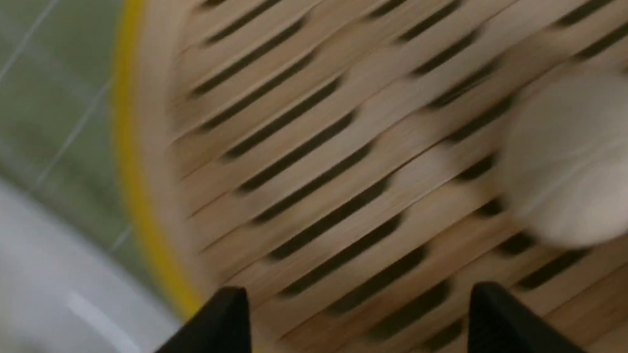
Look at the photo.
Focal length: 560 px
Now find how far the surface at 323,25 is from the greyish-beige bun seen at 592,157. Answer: About 11.2 cm.
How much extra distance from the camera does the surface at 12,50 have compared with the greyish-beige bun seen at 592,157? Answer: About 10.8 cm.
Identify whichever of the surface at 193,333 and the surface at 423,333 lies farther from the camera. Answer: The surface at 423,333.
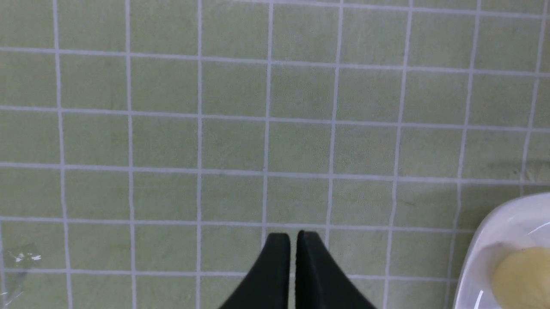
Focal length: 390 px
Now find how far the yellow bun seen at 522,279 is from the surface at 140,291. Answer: About 27.3 cm.
